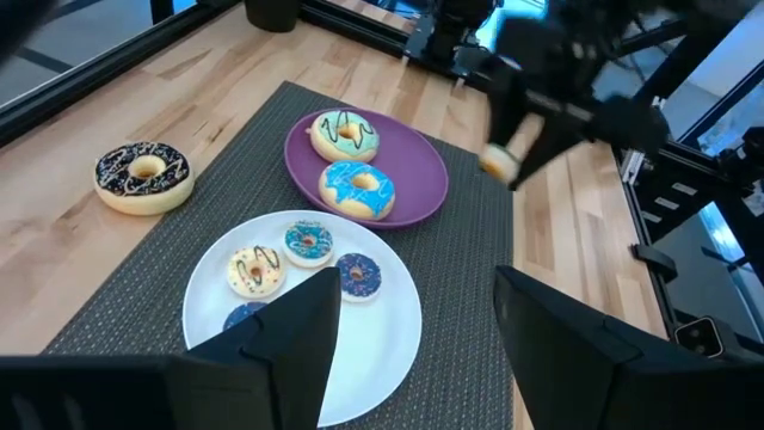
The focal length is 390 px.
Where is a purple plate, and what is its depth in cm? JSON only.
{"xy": [407, 160], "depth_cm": 50.9}
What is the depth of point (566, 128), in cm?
30.9
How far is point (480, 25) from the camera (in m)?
0.64
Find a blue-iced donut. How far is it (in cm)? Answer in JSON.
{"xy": [359, 269], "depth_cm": 36.4}
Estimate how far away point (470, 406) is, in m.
0.33
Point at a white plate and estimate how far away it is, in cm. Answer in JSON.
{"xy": [380, 323], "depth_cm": 35.1}
